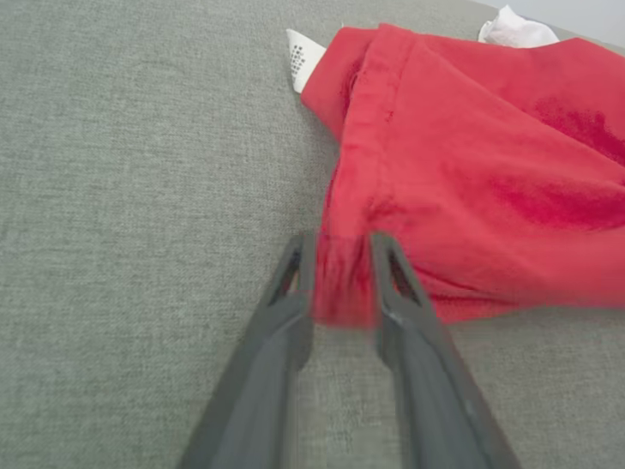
Can you estimate how far the point at 269,80 is from the point at 368,134? Answer in centimeters. -> 7.8 cm
Quick one: depth of the point at 88,246? Answer in centimeters. -> 13.7 cm
The point at 227,253: less than 9 cm from camera? -> no
Find the distance between the point at 138,101 and the camera. Answer in centimeters. -> 17.4 cm
What's the distance to the point at 459,310 from the camera position? Answer in centimeters. -> 16.0 cm
